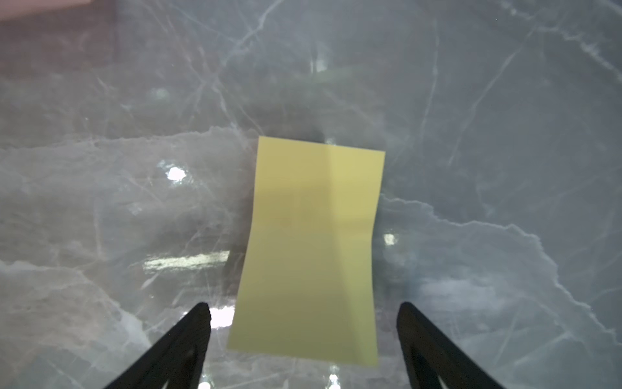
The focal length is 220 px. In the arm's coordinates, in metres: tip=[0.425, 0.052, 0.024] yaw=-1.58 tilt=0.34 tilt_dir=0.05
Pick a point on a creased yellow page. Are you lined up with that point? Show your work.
Creased yellow page: at (309, 249)
Where the gripper would land: (305, 314)
Gap right in the picture: about 0.002 m
Gap up in the picture: about 0.028 m
Picture right, in the arm's axes = (cos(yaw), sin(yaw)) = (cos(-1.58), sin(-1.58)) = (-0.009, -1.000)
Picture up, in the arm's axes = (-sin(yaw), cos(yaw)) = (1.000, -0.009)
Move = gap right * picture right + gap up * picture up = 0.002 * (-0.009, -1.000) + 0.028 * (1.000, -0.009) = (0.028, -0.002) m
Target = tip + move = (0.425, 0.052) + (0.028, -0.002) = (0.453, 0.050) m
Distance to move = sqrt(0.028^2 + (-0.002)^2) = 0.028 m
Lined up (within 0.02 m)? 0.028 >= 0.02, so no
